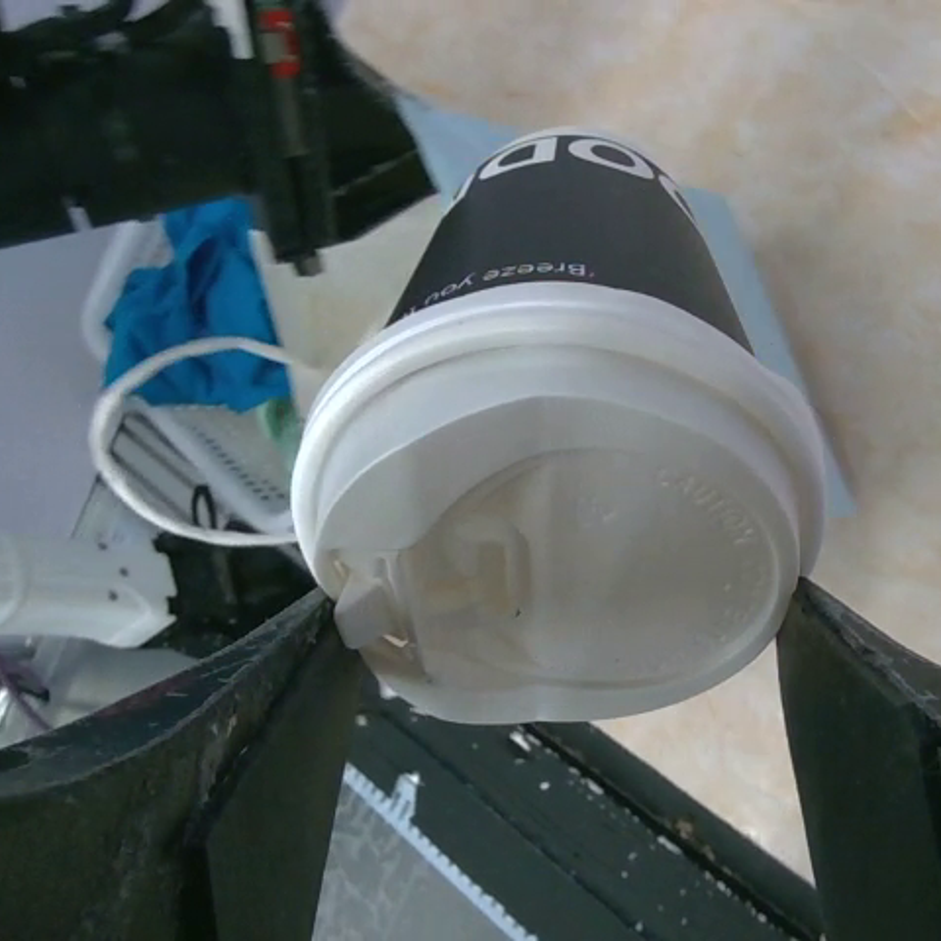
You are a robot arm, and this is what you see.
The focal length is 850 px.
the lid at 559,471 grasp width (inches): 3
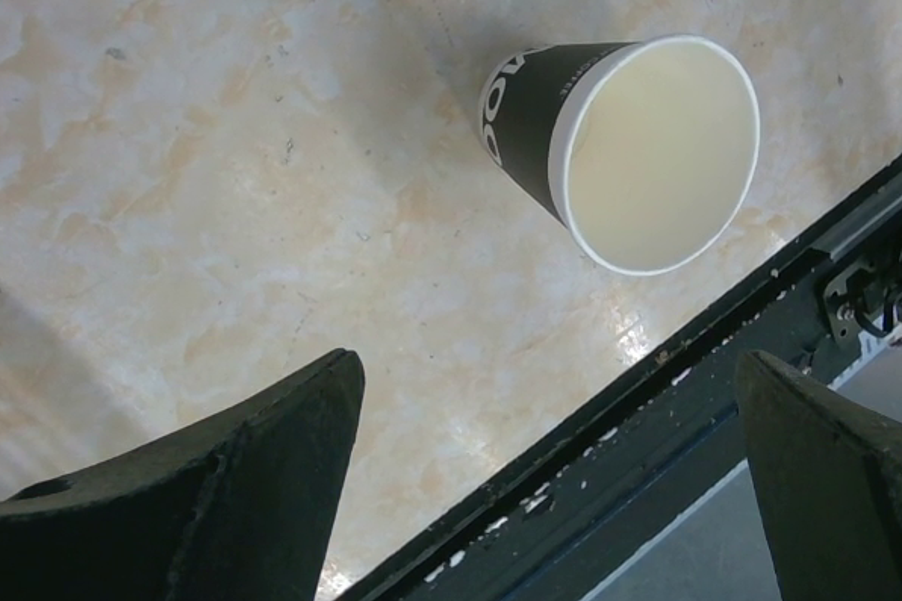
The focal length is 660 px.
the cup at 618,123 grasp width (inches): 4
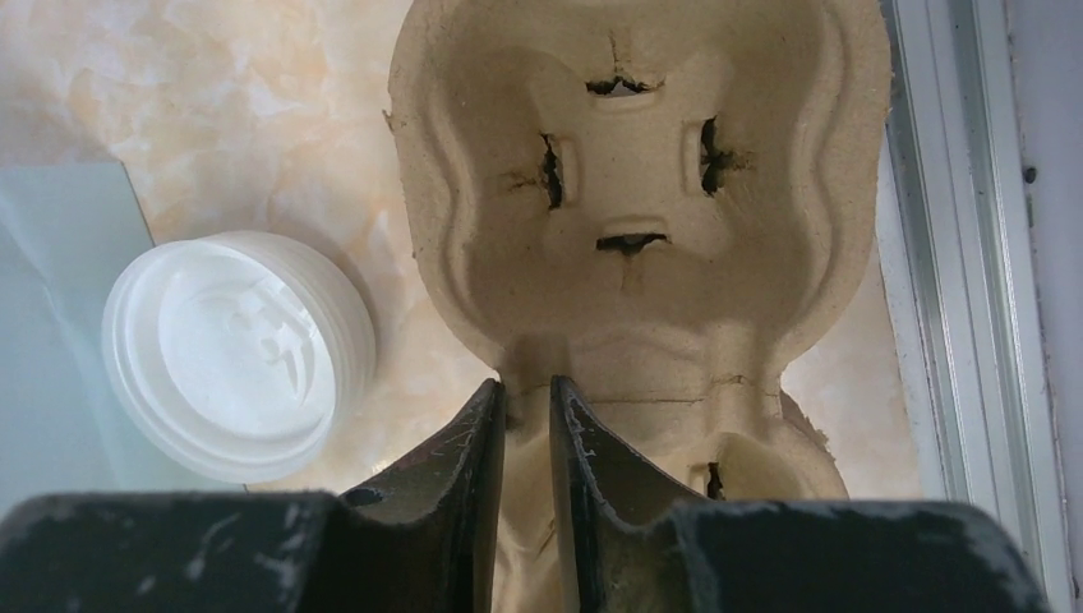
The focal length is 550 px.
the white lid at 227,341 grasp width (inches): 3
